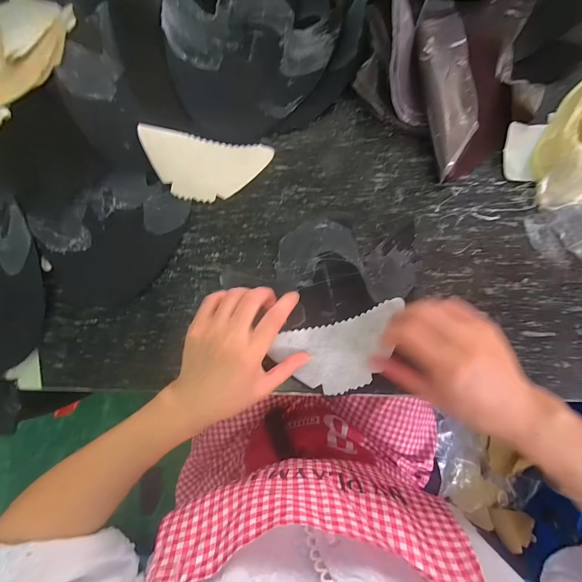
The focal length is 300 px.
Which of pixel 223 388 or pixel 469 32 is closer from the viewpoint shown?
pixel 223 388

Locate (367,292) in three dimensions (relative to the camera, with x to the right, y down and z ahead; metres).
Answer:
(0.081, 0.001, 0.319)

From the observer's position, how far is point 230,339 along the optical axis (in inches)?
10.01

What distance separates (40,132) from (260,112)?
0.251m

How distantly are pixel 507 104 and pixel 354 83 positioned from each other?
0.160 m

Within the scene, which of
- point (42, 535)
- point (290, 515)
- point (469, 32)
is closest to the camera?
point (290, 515)

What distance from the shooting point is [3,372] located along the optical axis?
1.159 feet

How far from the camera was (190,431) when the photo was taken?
10.53 inches

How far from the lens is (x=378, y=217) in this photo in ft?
1.083

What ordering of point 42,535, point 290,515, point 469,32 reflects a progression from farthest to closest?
point 469,32 > point 42,535 > point 290,515

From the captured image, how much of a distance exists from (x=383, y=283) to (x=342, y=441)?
215 millimetres

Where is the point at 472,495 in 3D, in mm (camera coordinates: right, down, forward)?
(385, 433, 638)

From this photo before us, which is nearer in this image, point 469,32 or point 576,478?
point 576,478

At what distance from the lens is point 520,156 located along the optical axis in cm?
32.0

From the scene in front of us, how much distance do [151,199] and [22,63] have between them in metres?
0.212

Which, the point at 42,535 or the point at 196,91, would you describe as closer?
the point at 42,535

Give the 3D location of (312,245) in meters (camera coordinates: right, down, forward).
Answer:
(0.024, -0.050, 0.330)

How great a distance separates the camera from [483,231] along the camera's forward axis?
318mm

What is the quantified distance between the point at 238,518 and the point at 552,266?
372 mm

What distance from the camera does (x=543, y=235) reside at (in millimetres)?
312

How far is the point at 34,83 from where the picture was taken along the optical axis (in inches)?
13.70

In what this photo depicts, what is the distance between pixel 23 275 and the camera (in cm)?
34.9

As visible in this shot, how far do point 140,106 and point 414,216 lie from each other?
0.338 meters
